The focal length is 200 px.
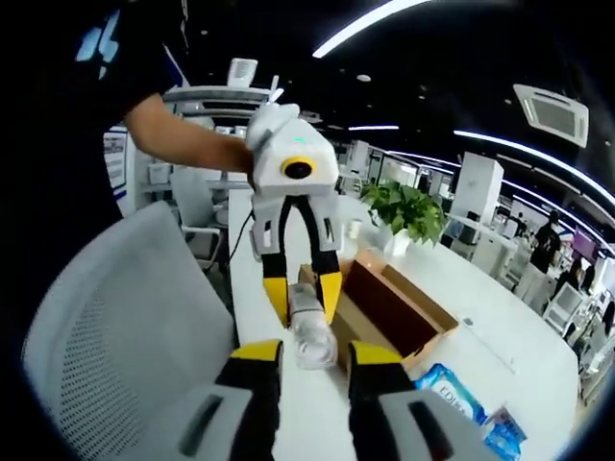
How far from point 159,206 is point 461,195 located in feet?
20.29

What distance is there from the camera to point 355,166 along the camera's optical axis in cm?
631.8

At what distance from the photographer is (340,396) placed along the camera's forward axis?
0.852 feet

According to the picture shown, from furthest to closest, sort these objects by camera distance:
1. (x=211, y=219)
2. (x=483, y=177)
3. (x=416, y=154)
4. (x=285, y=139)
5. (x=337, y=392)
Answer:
1. (x=416, y=154)
2. (x=483, y=177)
3. (x=211, y=219)
4. (x=337, y=392)
5. (x=285, y=139)

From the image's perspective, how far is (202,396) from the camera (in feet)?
0.16

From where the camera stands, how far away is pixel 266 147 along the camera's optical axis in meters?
0.14

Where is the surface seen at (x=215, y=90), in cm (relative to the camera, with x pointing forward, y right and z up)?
(157.4, -114.1, 178.6)

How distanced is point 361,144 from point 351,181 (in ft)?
5.03

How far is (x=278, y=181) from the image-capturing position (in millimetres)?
168

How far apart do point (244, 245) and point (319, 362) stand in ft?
2.04

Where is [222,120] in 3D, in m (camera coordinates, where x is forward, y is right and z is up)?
(3.898, -2.312, 3.141)

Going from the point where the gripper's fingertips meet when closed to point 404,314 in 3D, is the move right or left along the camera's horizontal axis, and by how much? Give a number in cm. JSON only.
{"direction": "right", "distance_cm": 17.0}

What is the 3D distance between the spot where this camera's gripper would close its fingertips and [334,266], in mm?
68

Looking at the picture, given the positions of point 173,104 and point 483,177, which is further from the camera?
point 483,177

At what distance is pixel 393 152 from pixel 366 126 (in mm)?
1339

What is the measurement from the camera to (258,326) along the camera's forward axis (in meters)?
0.37

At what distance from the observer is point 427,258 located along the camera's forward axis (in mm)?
851

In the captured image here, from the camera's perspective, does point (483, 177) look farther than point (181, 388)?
Yes

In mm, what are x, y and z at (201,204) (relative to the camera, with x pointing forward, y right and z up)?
(1250, -813, 306)

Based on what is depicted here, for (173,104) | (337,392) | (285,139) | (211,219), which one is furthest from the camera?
(173,104)

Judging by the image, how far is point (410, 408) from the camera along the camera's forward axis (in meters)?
0.04

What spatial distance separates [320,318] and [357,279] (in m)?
0.37

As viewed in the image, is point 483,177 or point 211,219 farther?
point 483,177

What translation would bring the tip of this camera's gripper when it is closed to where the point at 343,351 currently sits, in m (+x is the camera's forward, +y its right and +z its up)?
(0.185, 0.036, -0.123)

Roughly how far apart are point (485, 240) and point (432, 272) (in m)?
2.67

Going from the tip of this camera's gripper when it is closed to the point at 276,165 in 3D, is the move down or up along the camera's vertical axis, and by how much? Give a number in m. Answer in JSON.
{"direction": "up", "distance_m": 0.120}

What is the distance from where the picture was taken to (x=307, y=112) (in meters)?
5.14
